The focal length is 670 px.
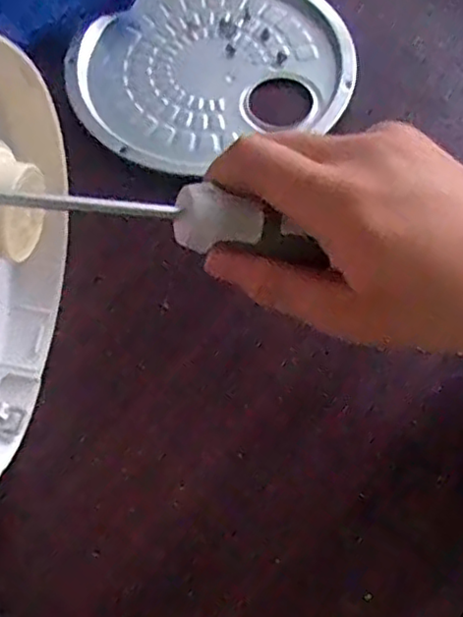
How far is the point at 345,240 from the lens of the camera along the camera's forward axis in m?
0.214

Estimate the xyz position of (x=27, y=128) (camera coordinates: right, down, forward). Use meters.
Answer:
(-0.093, -0.082, 0.307)

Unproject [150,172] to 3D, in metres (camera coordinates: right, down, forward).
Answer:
(-0.048, -0.081, 0.401)

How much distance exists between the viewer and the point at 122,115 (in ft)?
1.394

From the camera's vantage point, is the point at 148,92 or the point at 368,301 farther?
the point at 148,92

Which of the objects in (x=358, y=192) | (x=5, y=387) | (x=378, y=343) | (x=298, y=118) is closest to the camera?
(x=358, y=192)

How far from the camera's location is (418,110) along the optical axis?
0.448 metres

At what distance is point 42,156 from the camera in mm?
314

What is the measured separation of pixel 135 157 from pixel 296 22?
15.6cm

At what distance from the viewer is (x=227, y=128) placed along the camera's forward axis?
421 millimetres

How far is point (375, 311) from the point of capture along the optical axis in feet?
0.745

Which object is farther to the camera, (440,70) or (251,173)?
(440,70)

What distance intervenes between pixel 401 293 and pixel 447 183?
0.040m

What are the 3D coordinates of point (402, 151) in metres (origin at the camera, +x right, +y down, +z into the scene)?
(0.057, -0.052, 0.219)

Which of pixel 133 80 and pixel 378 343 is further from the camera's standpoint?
pixel 133 80

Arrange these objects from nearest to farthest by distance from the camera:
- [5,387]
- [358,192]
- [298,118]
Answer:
[358,192], [5,387], [298,118]

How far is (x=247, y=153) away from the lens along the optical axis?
218 millimetres

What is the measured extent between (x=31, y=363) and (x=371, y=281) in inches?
7.92

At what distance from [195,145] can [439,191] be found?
22.4cm

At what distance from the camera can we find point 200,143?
0.416 metres

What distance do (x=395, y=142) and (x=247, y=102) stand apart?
0.756 ft

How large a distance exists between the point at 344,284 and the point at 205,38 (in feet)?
0.973

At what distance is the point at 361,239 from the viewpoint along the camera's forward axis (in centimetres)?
21.2
